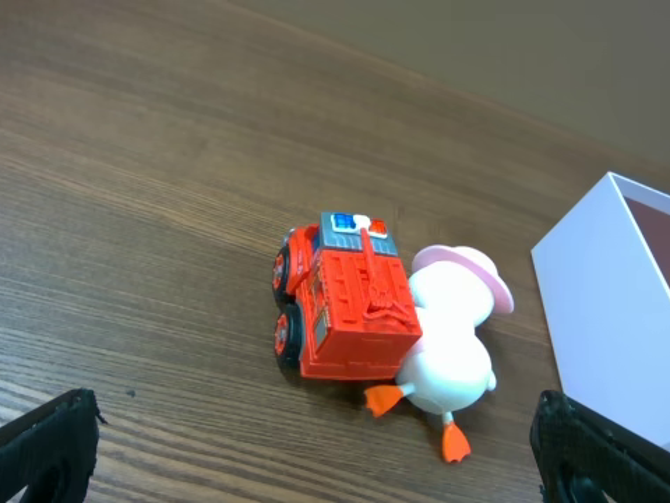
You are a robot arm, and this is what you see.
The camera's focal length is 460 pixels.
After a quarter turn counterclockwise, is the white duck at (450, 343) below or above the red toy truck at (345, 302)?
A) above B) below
A
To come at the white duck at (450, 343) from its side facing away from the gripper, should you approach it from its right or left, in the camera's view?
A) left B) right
B
